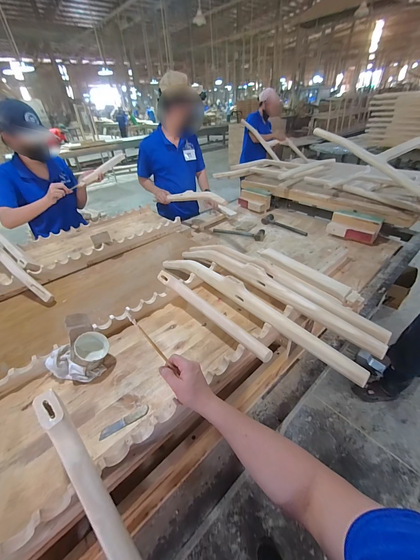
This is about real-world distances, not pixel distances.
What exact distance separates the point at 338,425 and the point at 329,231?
42.56 inches

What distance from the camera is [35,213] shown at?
1.167 metres

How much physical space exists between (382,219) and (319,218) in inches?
17.35

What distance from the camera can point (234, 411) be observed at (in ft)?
1.360

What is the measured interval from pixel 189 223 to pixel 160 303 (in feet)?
3.264

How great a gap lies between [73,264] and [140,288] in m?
0.330

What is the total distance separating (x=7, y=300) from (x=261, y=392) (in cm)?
94.8

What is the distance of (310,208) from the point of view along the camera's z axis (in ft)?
5.586

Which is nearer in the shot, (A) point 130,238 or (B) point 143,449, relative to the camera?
(B) point 143,449

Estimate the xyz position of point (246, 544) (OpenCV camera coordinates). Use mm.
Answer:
(148, 1068, 949)

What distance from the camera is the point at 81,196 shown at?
4.471ft

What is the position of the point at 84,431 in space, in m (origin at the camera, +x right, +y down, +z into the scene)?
(-0.255, 0.307, 0.476)

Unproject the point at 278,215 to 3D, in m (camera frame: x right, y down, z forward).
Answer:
(0.506, -0.481, 1.746)

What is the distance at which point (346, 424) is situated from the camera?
127.5cm

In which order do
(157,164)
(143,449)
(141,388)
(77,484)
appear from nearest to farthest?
(77,484) → (143,449) → (141,388) → (157,164)

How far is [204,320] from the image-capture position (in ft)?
2.355

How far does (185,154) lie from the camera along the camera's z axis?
159.0 centimetres

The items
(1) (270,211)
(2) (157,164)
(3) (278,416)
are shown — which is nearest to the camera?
(3) (278,416)

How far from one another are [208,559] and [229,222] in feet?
5.527

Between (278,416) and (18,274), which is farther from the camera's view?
(18,274)

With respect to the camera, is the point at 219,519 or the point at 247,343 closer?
the point at 247,343

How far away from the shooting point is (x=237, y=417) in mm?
406

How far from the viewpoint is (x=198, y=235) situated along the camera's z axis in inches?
60.76
